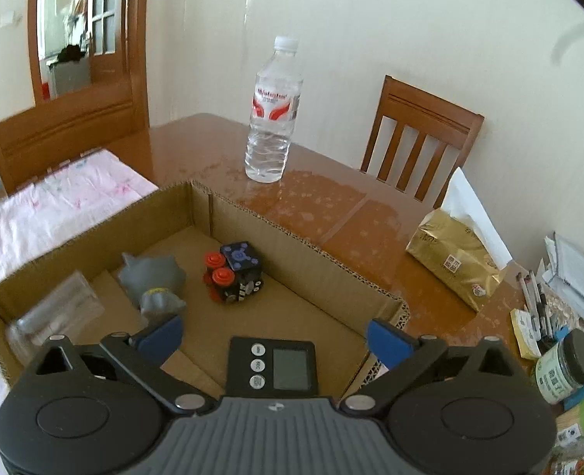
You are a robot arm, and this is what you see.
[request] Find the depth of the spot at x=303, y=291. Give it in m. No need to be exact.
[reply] 0.26 meters
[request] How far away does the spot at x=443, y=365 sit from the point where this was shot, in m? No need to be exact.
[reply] 0.08 meters
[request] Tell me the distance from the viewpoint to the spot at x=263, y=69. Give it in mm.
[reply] 342 millimeters
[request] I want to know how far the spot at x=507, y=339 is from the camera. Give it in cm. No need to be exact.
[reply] 27 centimeters
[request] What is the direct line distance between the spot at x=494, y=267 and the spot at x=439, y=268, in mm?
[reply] 73 millimeters
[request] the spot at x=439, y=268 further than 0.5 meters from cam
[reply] no
